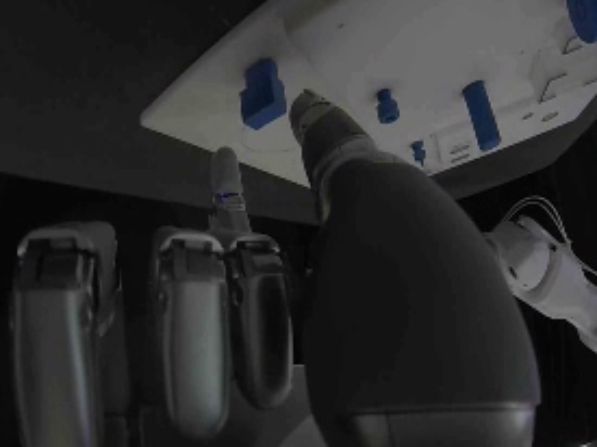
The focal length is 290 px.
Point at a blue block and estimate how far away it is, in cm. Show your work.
Location: (261, 92)
Opposite edges: (238, 96), (284, 89)
Apparent size = √((284 - 238)² + (96 - 89)²) = 47 px
True size ≈ 2.4 cm
Depth = focal length × true size / apparent size = 290 × 2.4 / 47 = 14.8 cm
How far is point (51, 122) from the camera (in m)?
0.15
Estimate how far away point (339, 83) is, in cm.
15.1
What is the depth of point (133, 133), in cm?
18.8
